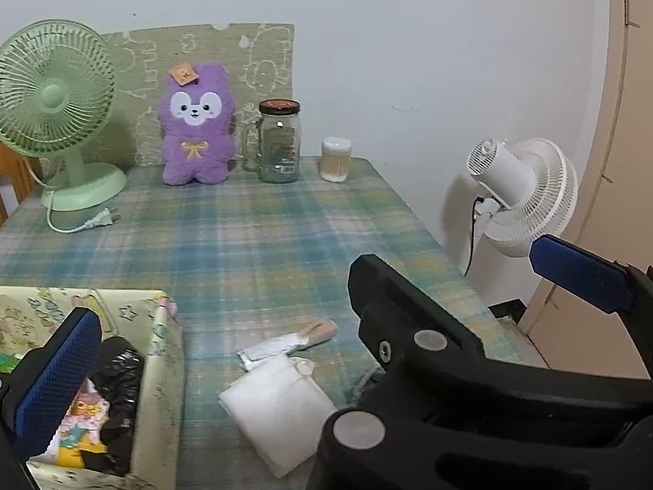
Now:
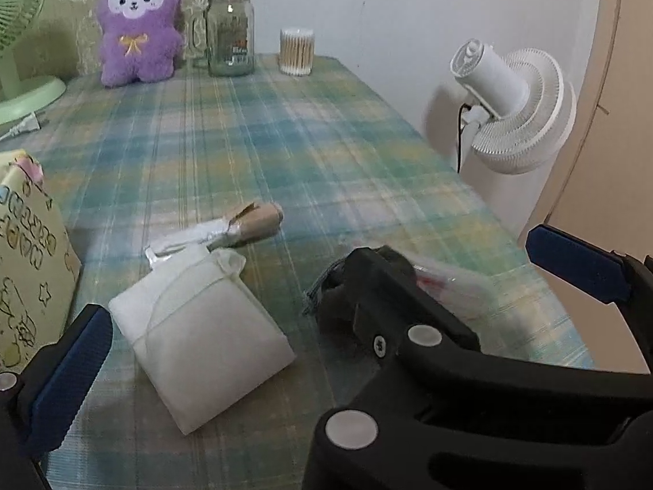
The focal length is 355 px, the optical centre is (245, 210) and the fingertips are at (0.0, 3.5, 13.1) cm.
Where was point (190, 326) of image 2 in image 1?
[282, 411]
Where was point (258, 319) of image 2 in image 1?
[325, 405]
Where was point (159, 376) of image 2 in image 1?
[262, 443]
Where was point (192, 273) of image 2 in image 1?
[281, 375]
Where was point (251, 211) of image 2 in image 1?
[316, 328]
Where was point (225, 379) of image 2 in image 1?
[305, 443]
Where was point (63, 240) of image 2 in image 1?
[181, 349]
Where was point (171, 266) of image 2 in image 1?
[265, 369]
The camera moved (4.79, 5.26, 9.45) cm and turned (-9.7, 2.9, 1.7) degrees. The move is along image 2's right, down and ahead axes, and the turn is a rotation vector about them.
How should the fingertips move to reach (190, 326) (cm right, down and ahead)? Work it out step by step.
Same point in image 1: (282, 411)
Lens distortion: too large to triangulate
Depth by eye ≈ 17.4 cm
Right of the camera ≈ -2.8 cm
Down from the camera ≈ 6.0 cm
Offset = (right, down, depth) - fingertips = (-2.8, 6.0, 17.4) - (0.0, 3.5, 13.1) = (-2.8, 2.5, 4.3) cm
Would the fingertips close on that exact spot? no
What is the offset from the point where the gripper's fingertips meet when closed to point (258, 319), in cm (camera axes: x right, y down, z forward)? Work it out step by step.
Same point in image 1: (325, 405)
Lens distortion: too large to triangulate
Depth by eye ≈ 18.0 cm
Right of the camera ≈ 0.7 cm
Down from the camera ≈ 5.7 cm
Offset = (right, down, depth) - fingertips = (0.7, 5.7, 18.0) - (0.0, 3.5, 13.1) = (0.7, 2.2, 4.9) cm
Would the fingertips close on that exact spot? no
